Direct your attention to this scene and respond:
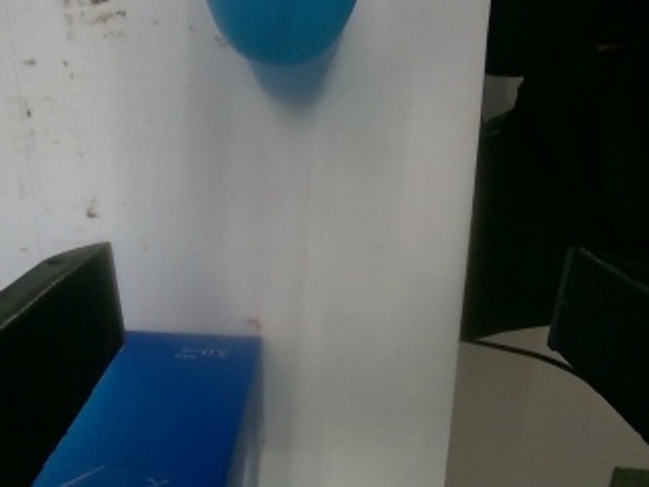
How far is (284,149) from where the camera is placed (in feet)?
0.934

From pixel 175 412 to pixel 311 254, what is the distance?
13.1cm

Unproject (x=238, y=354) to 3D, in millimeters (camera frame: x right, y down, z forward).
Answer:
(-57, 73, 286)

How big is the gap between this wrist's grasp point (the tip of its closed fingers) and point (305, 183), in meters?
0.183

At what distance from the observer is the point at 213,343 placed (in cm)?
29.6

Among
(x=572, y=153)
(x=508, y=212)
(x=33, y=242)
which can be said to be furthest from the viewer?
(x=508, y=212)

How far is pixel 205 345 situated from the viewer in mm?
293

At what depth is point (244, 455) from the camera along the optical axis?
23.0 cm

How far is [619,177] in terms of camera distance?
0.366 metres

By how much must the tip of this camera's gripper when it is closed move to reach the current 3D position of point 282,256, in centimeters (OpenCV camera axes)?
(-3.0, 0.3, 18.7)

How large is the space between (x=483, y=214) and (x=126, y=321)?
13.02 inches

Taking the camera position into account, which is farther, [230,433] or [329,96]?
[329,96]

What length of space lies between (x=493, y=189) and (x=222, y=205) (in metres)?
0.266

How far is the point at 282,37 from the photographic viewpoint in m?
0.136

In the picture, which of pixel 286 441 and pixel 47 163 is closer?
pixel 47 163

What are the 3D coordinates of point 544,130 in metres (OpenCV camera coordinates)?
(0.195, -0.100, 0.406)

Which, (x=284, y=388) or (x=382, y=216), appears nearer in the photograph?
(x=382, y=216)

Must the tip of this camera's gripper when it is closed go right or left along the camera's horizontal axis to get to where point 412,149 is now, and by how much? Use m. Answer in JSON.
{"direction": "right", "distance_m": 0.055}

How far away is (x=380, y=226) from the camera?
298 millimetres

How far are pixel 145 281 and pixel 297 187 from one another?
0.413 ft

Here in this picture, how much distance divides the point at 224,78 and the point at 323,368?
8.26 inches

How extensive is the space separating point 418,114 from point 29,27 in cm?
25.4

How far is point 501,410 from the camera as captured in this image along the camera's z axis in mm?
1075

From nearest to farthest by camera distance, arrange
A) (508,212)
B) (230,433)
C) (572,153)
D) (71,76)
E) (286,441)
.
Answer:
(230,433) → (71,76) → (286,441) → (572,153) → (508,212)

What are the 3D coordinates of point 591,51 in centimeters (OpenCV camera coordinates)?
(21.8, -15.7, 37.6)

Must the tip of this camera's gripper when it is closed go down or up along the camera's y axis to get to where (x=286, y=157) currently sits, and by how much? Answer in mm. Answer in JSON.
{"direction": "up", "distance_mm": 63}

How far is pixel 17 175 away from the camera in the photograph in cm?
28.2
